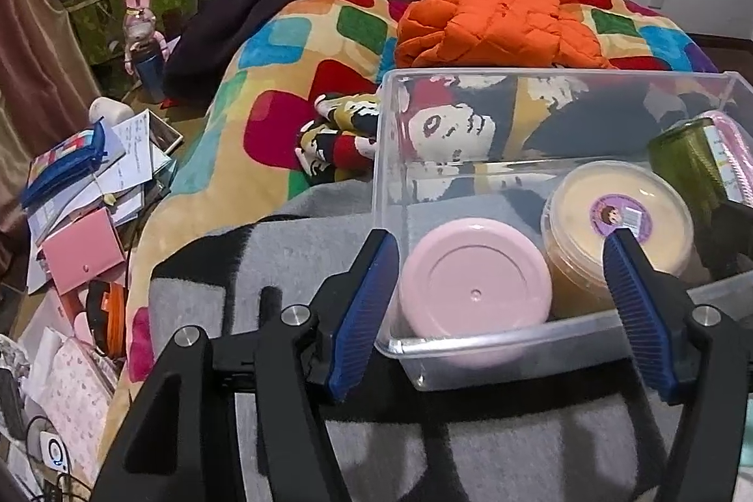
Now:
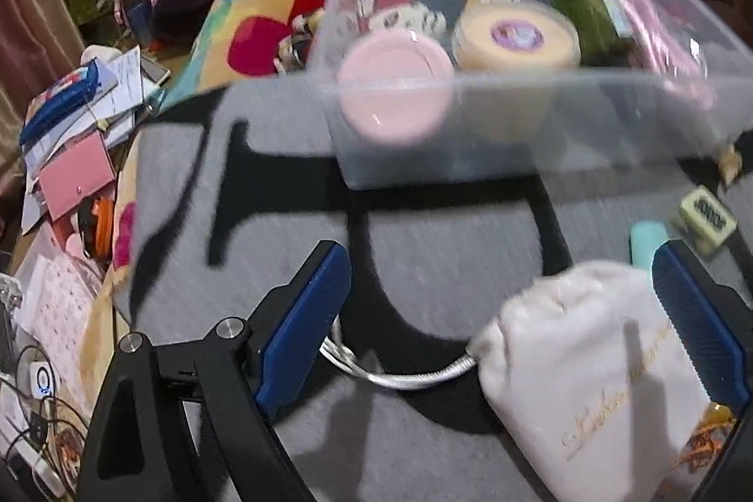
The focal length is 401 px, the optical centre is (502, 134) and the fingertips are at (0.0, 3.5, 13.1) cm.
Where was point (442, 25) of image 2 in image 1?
[491, 132]
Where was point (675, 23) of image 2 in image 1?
out of view
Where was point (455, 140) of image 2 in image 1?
[546, 348]
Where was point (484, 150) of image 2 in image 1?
[580, 347]
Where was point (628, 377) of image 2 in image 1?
out of view
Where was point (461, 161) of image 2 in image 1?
[549, 360]
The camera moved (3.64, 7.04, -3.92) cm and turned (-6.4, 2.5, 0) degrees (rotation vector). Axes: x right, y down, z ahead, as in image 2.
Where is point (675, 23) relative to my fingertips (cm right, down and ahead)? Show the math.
Match in image 1: out of view, so can't triangulate
Estimated depth ≈ 29.0 cm
Right of the camera ≈ 13.8 cm
Down from the camera ≈ -8.8 cm
Offset = (right, down, depth) - fingertips = (13.8, -8.8, 29.0) - (0.0, 3.5, 13.1) = (13.8, -12.3, 15.9) cm
Between the fingers? no
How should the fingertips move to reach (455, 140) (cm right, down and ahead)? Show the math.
Match in image 1: (546, 348)
Lens distortion: too large to triangulate
Estimated depth ≈ 19.2 cm
Right of the camera = (x - centre x) · depth / focal length = (455 - 502) · 19.2 / 401 = -2.3 cm
Down from the camera = (y - centre y) · depth / focal length = (140 - 134) · 19.2 / 401 = 0.3 cm
Offset = (right, down, depth) - fingertips = (-2.3, 0.3, 19.2) - (0.0, 3.5, 13.1) = (-2.3, -3.2, 6.1) cm
Between the fingers? no
